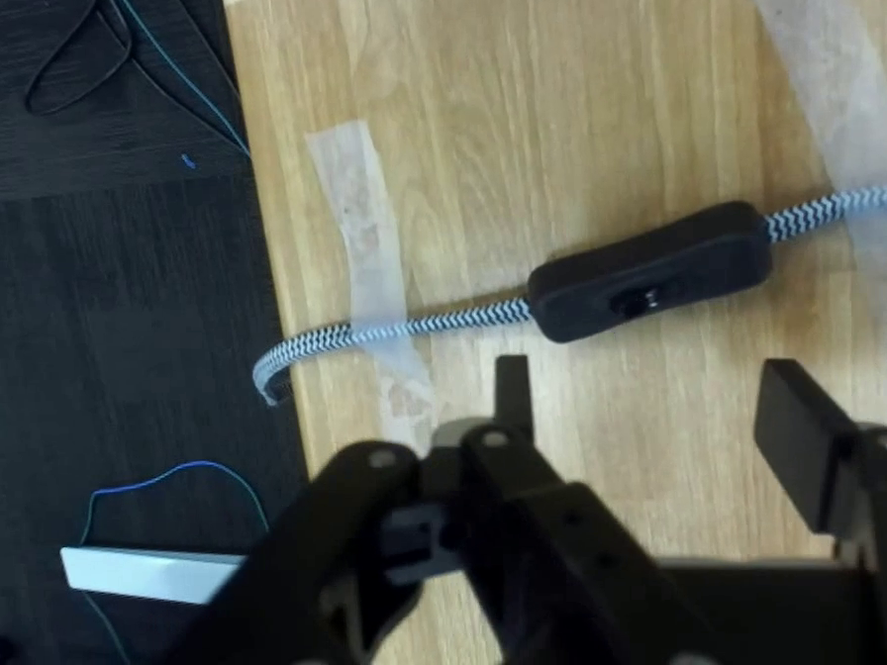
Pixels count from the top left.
### How far away does the black inline switch @ (697,260) sit from the point where this was shot, in centimetres?
Its depth is about 16.2 cm.

### Whats the length of the black inline switch @ (697,260)
Report lengths in centimetres.
Around 5.6 cm, longest side.

### need width of the black inline switch @ (697,260)
Report lengths in centimetres.
roughly 1.8 cm

